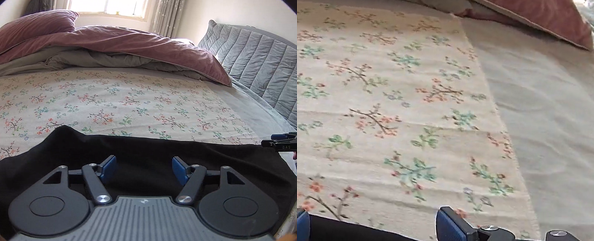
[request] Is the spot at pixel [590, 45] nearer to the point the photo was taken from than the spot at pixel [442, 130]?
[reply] no
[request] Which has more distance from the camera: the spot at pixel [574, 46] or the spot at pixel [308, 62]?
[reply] spot at pixel [574, 46]
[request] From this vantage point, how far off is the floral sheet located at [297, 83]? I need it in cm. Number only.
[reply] 32
